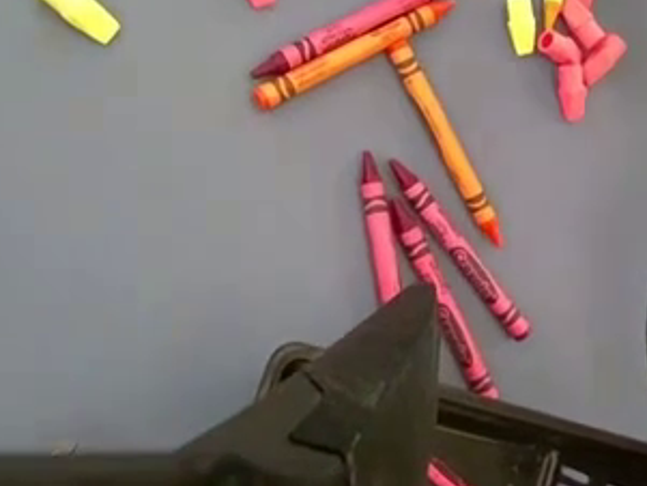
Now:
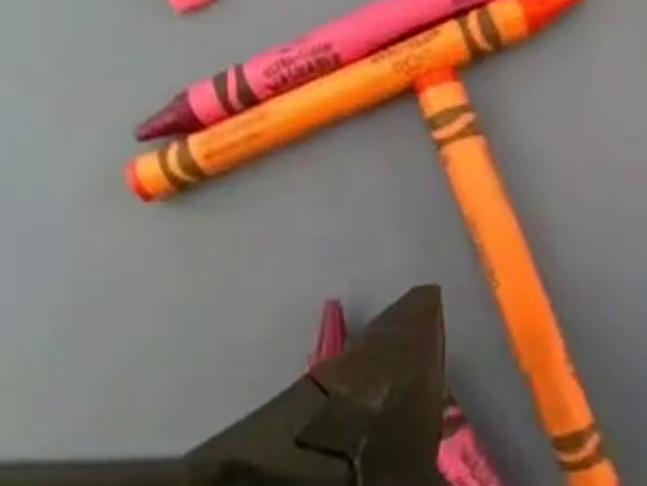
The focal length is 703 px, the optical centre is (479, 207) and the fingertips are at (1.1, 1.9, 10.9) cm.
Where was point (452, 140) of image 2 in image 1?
[411, 73]
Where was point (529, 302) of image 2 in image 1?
[454, 142]
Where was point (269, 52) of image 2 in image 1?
[321, 31]
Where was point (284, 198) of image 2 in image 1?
[331, 105]
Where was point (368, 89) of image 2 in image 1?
[373, 49]
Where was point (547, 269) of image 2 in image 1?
[456, 130]
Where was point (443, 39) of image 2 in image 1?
[402, 25]
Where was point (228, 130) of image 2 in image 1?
[308, 70]
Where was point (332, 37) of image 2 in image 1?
[350, 24]
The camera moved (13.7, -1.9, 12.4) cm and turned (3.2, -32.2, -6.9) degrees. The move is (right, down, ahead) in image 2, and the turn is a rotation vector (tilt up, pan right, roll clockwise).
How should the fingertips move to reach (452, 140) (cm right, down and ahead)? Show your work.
Same point in image 1: (411, 73)
Lens distortion: small
With the camera's turn undone = (411, 73) rotated by (-3.2, 32.2, 6.9) degrees = (847, 119)
Disparity in x = 847 - 452 = 395 px
Pixels from centre = 847 - 479 = 368 px
Depth = (focal length * move right - pixels from centre * move ahead) / disparity = (703 * 13.7 - 368 * 12.4) / 395 = (9631.1 - 4563.2) / 395 = 5067.9 / 395 = 12.8 cm
Right of the camera = (x - centre x) * depth / focal length = (452 - 479) * 12.8 / 703 = -0.5 cm
Down from the camera = (y - centre y) * depth / focal length = (140 - 207) * 12.8 / 703 = -1.2 cm
From the fingertips = (right, down, depth) - fingertips = (-0.5, -1.2, 12.8) - (1.1, 1.9, 10.9) = (-1.6, -3.1, 1.9) cm
Would the fingertips close on that exact spot? no
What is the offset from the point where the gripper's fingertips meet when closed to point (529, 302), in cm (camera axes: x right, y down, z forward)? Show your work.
Same point in image 1: (454, 142)
Lens distortion: small
With the camera's turn undone = (454, 142) rotated by (-3.2, 32.2, 6.9) degrees = (893, 199)
Disparity in x = 893 - 529 = 364 px
Pixels from centre = 893 - 479 = 414 px
Depth = (focal length * move right - pixels from centre * move ahead) / disparity = (703 * 13.7 - 414 * 12.4) / 364 = (9631.1 - 5133.6) / 364 = 4497.5 / 364 = 12.4 cm
Right of the camera = (x - centre x) * depth / focal length = (529 - 479) * 12.4 / 703 = 0.9 cm
Down from the camera = (y - centre y) * depth / focal length = (302 - 207) * 12.4 / 703 = 1.7 cm
From the fingertips = (right, down, depth) - fingertips = (0.9, 1.7, 12.4) - (1.1, 1.9, 10.9) = (-0.2, -0.2, 1.5) cm
Would the fingertips close on that exact spot? maybe
